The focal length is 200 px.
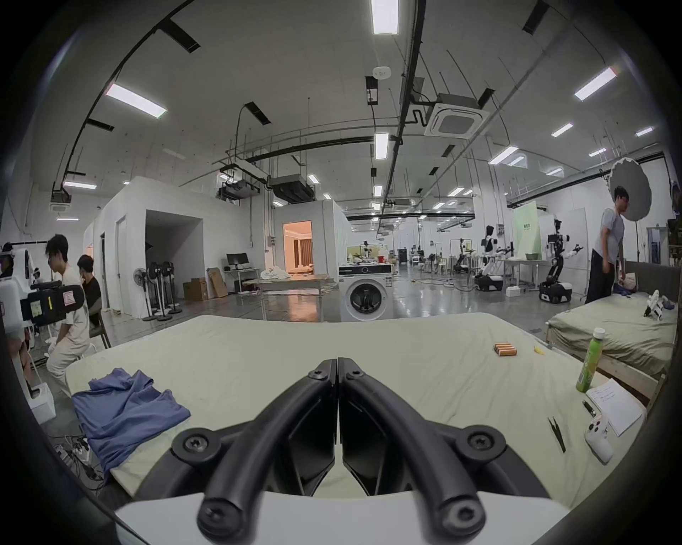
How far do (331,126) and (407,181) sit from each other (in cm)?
461.3

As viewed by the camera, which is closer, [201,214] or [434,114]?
[434,114]

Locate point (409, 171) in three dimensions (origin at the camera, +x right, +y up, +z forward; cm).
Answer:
(322.2, 477.7, 839.3)

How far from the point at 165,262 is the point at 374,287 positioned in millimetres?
4356

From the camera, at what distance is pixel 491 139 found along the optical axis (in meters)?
5.206

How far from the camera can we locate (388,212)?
8514mm

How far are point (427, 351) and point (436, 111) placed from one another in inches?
145.10

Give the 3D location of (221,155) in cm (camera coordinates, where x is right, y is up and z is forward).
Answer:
(-467.4, 460.6, 614.5)

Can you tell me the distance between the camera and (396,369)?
23.95 inches

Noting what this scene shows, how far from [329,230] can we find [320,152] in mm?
3415

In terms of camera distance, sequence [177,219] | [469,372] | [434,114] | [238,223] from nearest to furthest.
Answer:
[469,372] < [434,114] < [177,219] < [238,223]

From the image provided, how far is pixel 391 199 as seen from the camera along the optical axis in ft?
27.358

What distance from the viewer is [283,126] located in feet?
17.353

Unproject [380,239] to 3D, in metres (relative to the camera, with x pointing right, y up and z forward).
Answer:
(1.687, 1.430, 8.464)

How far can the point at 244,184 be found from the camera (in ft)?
18.379

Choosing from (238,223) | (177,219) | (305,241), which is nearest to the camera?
(177,219)

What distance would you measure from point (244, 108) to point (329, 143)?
2852 mm

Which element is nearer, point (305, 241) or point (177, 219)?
point (177, 219)

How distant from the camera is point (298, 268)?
781.2 cm

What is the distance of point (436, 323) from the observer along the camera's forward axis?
3.261 feet

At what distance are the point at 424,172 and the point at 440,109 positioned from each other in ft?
22.140

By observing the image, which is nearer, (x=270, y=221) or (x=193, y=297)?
(x=193, y=297)

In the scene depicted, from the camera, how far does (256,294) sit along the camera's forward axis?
230.54 inches
